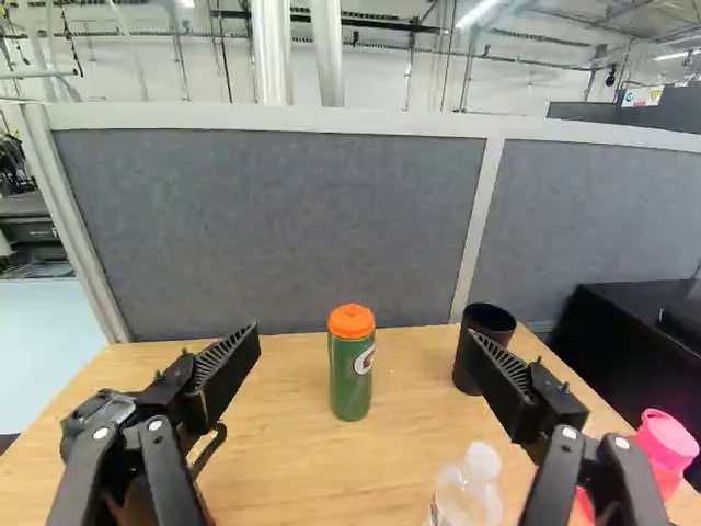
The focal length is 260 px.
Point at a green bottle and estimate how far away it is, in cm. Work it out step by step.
Pixel: (352, 377)
Endpoints: (329, 362), (372, 362)
Size in pixels = 372 - 329 = 43 px
Physical size ≈ 7.0 cm
Distance = focal length · physical size / size in pixels = 260 · 7.0 / 43 = 42.3 cm
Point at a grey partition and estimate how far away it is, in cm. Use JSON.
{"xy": [274, 230], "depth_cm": 58.2}
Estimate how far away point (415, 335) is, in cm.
68.6
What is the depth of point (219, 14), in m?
4.15
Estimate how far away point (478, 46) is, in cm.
493.5
